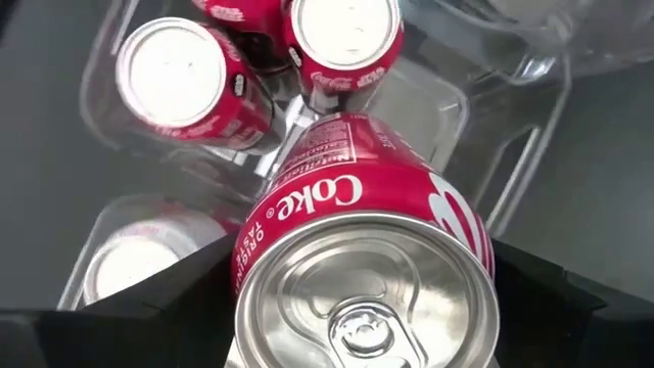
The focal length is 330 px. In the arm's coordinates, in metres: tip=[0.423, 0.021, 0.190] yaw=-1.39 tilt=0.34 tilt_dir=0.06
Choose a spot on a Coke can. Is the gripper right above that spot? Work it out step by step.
Coke can: at (368, 257)
Spot straight below the gripper: (360, 245)
Gap right in the image ≈ -0.003 m
Gap up in the image ≈ 0.005 m, ignoring height (the point only appears below the landing spot because of the viewpoint)
Image right, in the arm's axes = (cos(yaw), sin(yaw)) = (cos(-1.39), sin(-1.39)) = (0.180, -0.984)
Image up, in the arm's axes = (-sin(yaw), cos(yaw)) = (0.984, 0.180)
Move = gap right × image right + gap up × image up = -0.003 × (0.180, -0.984) + 0.005 × (0.984, 0.180) = (0.004, 0.004) m
Goal = tip + move = (0.423, 0.021) + (0.004, 0.004) = (0.427, 0.025) m
Distance to move = √(0.004² + 0.004²) = 0.006 m
Lined up (within 0.02 m)? 0.006 < 0.02, so yes
